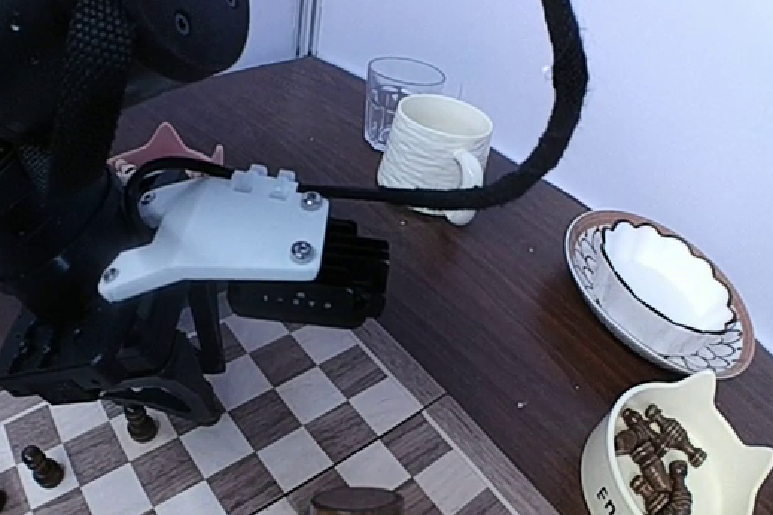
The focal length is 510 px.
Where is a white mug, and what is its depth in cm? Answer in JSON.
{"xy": [440, 137], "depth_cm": 40.1}
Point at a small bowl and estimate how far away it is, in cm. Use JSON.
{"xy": [724, 485], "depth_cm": 27.5}
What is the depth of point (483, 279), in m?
0.411
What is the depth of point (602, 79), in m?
0.455
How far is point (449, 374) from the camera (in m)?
0.340
